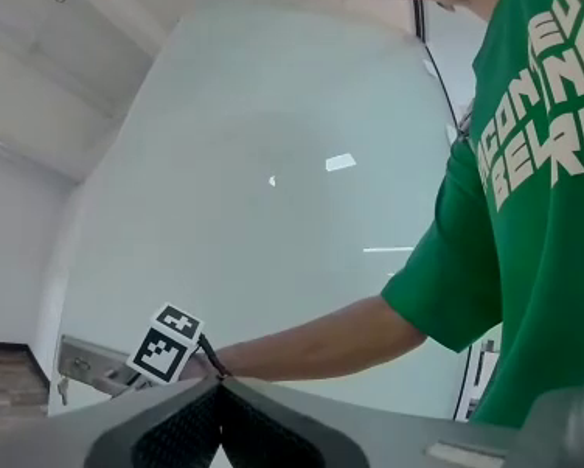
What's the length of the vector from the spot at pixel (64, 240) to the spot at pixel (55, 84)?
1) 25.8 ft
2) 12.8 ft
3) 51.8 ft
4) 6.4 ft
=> 4) 6.4 ft
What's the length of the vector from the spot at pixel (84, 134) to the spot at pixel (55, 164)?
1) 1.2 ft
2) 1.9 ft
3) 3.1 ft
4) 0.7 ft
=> 2) 1.9 ft
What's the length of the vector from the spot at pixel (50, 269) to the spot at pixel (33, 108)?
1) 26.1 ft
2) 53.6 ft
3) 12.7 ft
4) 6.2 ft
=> 4) 6.2 ft
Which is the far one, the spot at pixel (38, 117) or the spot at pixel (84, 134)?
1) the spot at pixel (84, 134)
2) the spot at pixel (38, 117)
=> 1) the spot at pixel (84, 134)
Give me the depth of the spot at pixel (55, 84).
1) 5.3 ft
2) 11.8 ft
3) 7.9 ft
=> 1) 5.3 ft
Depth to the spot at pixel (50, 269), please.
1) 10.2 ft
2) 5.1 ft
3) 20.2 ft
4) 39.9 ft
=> 2) 5.1 ft
